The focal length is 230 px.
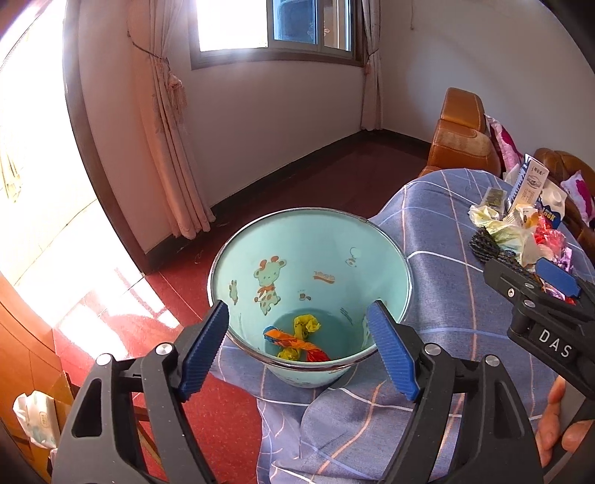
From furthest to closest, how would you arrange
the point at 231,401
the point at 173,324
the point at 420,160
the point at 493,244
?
1. the point at 420,160
2. the point at 173,324
3. the point at 231,401
4. the point at 493,244

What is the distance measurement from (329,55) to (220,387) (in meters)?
2.208

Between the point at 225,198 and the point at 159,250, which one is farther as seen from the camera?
the point at 225,198

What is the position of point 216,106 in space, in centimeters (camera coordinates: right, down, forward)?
(-39.7, -67.8, 92.9)

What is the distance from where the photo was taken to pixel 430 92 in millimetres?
1737

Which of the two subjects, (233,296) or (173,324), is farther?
(173,324)

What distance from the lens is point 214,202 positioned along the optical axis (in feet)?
3.981

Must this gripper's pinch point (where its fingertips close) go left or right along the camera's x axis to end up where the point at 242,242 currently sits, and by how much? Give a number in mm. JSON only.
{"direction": "left", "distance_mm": 71}

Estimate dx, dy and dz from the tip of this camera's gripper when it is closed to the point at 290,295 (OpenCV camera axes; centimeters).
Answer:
(-1.3, 5.9, 29.0)

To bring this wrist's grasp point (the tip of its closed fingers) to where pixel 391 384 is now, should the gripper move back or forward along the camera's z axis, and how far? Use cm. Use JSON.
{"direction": "forward", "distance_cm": 5.3}

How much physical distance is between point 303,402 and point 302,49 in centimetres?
187.7

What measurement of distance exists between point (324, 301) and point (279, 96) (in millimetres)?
1301

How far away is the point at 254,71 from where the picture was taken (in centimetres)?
97.6

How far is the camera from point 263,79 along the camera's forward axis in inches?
41.30

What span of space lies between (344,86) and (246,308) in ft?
6.860

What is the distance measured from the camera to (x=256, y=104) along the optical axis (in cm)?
111.3

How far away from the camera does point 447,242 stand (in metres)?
0.247

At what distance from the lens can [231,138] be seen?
3.603 ft

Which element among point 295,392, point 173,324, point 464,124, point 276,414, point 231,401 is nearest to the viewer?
point 295,392

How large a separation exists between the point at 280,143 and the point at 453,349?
59.51 inches

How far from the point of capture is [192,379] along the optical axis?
0.209 feet

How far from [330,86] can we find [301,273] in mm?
1783

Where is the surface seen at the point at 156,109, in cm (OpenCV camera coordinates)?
(-51.7, -49.2, 61.3)

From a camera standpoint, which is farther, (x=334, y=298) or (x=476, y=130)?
(x=476, y=130)

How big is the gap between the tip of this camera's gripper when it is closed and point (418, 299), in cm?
15.2

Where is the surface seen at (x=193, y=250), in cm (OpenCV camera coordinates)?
(-54.3, 2.8, 110.7)

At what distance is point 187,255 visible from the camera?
1075mm
